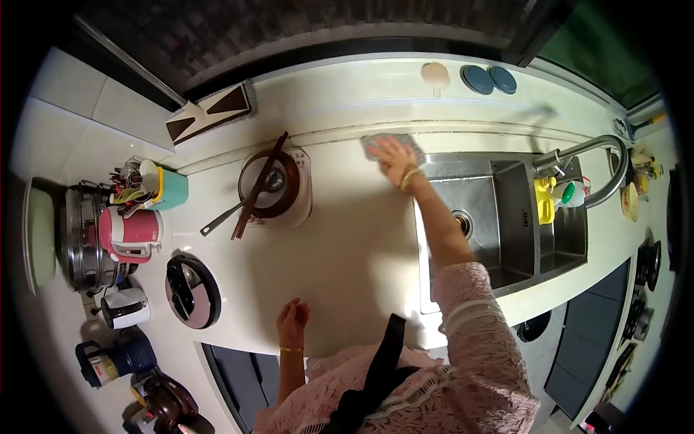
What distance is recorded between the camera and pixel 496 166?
639mm

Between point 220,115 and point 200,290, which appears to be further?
point 200,290

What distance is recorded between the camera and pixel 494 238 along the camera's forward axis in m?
0.714

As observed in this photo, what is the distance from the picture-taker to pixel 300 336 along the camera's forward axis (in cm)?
44.0

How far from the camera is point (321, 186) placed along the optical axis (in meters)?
0.546

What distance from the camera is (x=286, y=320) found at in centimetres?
44.4

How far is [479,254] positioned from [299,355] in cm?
67.8

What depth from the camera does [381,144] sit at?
525 millimetres

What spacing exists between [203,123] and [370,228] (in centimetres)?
48.4

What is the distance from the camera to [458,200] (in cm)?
73.6

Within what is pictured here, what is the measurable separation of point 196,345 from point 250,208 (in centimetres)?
63.5

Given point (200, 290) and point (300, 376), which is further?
point (200, 290)

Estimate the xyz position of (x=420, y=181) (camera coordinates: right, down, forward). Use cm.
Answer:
(15.3, -7.6, 43.1)

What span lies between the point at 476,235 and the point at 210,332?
1.014m

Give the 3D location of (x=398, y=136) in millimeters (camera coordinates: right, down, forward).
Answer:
(138, -213, 536)

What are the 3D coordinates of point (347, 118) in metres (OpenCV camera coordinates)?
(0.005, -0.240, 0.496)

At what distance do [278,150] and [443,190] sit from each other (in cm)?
57.4

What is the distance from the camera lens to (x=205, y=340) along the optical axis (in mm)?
587

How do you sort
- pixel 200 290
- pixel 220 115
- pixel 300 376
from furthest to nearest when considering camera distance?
pixel 200 290, pixel 220 115, pixel 300 376

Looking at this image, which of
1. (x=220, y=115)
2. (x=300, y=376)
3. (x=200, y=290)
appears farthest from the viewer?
(x=200, y=290)

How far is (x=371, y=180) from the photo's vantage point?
53.7 centimetres

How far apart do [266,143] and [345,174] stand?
243 mm
